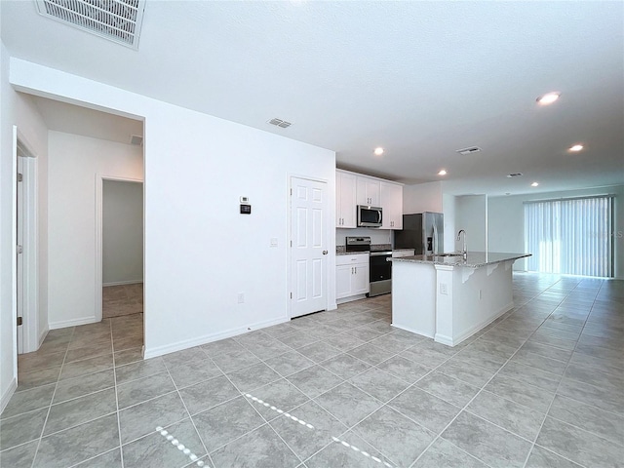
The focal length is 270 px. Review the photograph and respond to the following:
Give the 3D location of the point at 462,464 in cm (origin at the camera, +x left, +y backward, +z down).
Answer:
(-79, -140, 122)

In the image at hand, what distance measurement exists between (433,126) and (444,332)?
2.44 meters

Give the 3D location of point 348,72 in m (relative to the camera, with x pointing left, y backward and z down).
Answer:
(-0.30, -2.19, -1.33)

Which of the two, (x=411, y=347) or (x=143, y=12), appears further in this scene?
(x=411, y=347)

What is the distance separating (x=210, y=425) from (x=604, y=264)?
33.7 ft

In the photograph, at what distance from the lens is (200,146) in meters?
2.98

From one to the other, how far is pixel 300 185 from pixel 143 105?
2.04 metres

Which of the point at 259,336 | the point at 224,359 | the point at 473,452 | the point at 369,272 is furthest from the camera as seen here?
the point at 369,272

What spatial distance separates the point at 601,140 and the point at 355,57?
4046 millimetres

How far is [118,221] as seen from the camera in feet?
21.7

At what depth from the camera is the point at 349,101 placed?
268 cm

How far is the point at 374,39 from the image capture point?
1.80 m

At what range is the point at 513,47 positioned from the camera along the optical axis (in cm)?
186

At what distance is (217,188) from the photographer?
10.2 feet

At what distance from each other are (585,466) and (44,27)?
4117 millimetres

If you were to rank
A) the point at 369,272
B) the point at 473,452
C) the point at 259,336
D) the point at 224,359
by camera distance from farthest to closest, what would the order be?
the point at 369,272 → the point at 259,336 → the point at 224,359 → the point at 473,452

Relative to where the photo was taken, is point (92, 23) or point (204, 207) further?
point (204, 207)

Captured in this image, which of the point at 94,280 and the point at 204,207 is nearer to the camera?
the point at 204,207

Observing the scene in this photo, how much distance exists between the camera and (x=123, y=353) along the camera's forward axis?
275cm

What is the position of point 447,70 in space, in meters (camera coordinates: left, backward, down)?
(-1.08, -2.13, -1.31)

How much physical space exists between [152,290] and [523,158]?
5804mm

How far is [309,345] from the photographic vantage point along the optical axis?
293cm

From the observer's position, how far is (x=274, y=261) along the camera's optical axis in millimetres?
3594
